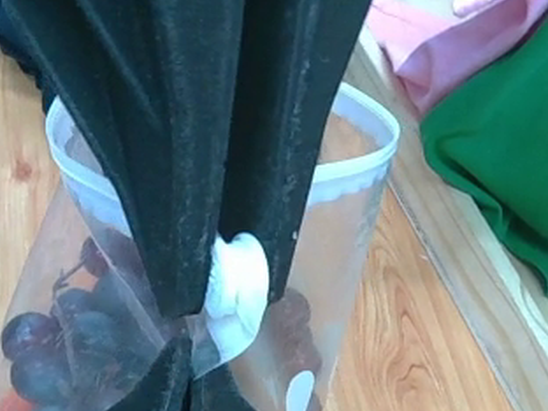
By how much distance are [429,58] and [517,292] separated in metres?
0.171

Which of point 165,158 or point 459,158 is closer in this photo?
point 165,158

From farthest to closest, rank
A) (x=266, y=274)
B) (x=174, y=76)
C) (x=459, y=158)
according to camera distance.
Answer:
(x=459, y=158), (x=266, y=274), (x=174, y=76)

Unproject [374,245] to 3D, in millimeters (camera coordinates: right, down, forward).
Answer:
(76, 31, 528)

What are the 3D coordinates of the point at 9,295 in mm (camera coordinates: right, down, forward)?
(-160, 54, 399)

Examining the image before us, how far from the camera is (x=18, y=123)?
0.472 m

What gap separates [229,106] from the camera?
11.4cm

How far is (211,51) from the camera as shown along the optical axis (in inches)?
4.26

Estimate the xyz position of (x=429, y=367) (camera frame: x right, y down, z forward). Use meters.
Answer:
(0.109, 0.115, 0.483)

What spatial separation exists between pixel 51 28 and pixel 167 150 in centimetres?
4.3

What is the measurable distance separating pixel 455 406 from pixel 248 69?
40.4 cm

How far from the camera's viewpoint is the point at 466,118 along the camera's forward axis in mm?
458

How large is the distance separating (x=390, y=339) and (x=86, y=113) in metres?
0.386

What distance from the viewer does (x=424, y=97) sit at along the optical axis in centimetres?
51.4

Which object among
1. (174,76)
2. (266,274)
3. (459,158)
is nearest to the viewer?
(174,76)

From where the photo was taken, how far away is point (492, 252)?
1.619ft

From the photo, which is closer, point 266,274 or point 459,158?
point 266,274

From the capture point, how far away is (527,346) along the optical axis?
1.547ft

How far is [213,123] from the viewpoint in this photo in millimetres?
113

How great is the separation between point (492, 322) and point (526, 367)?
3.8 cm

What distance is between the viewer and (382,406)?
45.1 centimetres

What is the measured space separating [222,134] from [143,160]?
20 mm

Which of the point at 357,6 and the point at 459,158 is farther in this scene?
the point at 459,158
